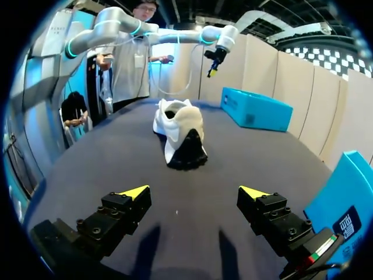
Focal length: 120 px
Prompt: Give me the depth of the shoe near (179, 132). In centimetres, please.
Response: 22.4 centimetres

